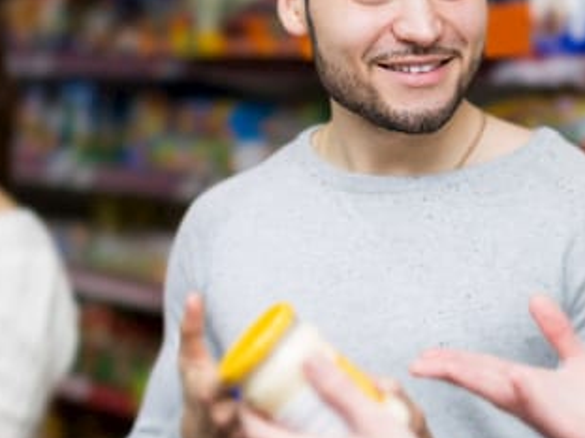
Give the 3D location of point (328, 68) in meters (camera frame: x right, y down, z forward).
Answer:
(0.04, -0.19, 1.96)

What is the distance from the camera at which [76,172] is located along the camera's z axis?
5302mm

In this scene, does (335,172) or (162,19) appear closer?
(335,172)

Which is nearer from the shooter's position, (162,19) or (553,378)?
(553,378)

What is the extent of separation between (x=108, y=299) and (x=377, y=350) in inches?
142

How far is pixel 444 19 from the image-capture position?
1875mm

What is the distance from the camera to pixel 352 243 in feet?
6.25

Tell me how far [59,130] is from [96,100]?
208mm

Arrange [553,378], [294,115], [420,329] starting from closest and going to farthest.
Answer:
1. [553,378]
2. [420,329]
3. [294,115]

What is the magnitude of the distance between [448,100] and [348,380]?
2.19 ft

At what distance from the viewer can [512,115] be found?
3842mm

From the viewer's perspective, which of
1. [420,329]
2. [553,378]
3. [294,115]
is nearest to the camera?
[553,378]

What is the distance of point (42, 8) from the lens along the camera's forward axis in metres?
5.60

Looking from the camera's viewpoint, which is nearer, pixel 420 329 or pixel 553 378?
pixel 553 378

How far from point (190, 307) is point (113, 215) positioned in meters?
4.06

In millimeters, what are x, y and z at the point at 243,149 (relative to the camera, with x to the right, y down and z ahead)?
(-145, -207, 4723)

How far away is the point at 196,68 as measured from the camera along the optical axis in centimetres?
479

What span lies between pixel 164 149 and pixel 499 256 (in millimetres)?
3298

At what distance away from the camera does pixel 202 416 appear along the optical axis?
1587 millimetres

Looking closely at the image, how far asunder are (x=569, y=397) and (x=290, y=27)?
0.76 metres

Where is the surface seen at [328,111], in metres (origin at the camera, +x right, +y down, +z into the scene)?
(0.10, -0.31, 4.55)

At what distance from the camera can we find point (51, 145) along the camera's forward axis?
5.61 meters

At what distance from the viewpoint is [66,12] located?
550 cm
